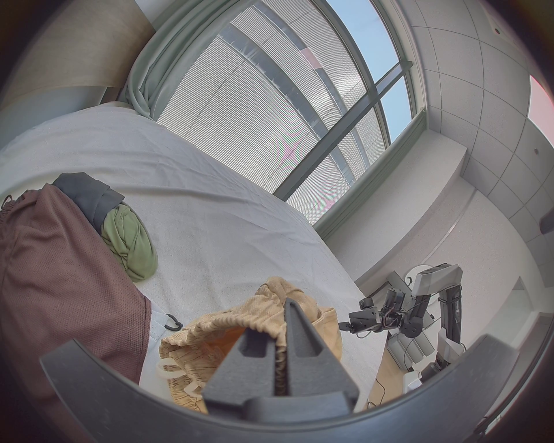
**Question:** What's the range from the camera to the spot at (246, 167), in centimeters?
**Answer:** The depth is 127.1 cm.

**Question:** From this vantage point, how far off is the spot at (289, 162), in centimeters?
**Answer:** I'd estimate 142.2 cm.

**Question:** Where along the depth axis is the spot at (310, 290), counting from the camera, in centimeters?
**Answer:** Estimated at 53.2 cm.

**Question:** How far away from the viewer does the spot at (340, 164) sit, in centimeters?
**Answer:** It's about 157.9 cm away.

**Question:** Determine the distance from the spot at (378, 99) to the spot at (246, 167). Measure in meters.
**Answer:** That's roughly 1.623 m.

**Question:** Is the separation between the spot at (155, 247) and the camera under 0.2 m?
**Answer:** No

